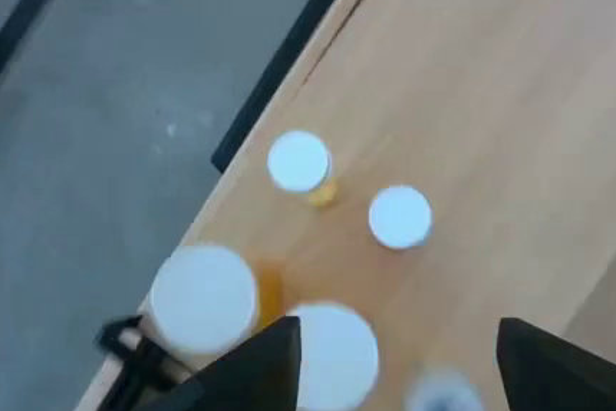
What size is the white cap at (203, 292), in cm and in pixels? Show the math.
Physical size: about 4.5 cm
Edges: (203, 245), (203, 352)
Size in pixels = 352 - 245 = 107 px
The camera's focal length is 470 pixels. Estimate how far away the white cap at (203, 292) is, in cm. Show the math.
Depth = focal length * physical size / size in pixels = 470 * 4.5 / 107 = 19.8 cm
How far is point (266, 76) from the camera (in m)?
1.27
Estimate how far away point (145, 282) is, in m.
1.26
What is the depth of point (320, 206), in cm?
25.8
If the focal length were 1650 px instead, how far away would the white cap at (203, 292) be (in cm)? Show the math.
Depth = focal length * physical size / size in pixels = 1650 * 4.5 / 107 = 69.4 cm
